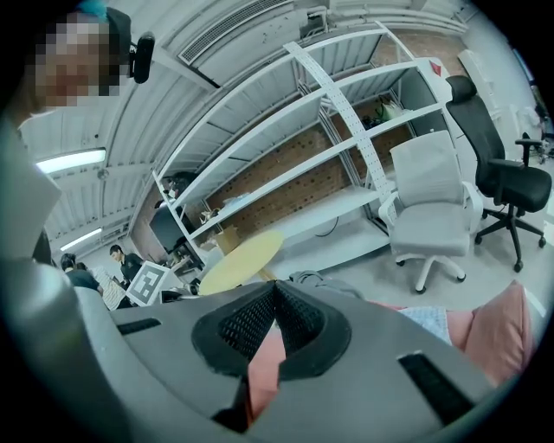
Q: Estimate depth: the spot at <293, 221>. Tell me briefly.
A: The distance between the lens and the spot at <293, 221> is 134.7 cm.
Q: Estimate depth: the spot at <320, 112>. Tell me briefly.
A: The distance between the lens and the spot at <320, 112> is 118.9 cm.
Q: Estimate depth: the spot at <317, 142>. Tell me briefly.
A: The distance between the lens and the spot at <317, 142> is 139.0 cm.
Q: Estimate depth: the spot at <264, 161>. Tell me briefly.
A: The distance between the lens and the spot at <264, 161> is 159.7 cm.
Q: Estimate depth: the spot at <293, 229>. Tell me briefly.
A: The distance between the lens and the spot at <293, 229> is 115.5 cm.
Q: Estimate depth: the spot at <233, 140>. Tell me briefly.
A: The distance between the lens and the spot at <233, 140> is 155.0 cm.
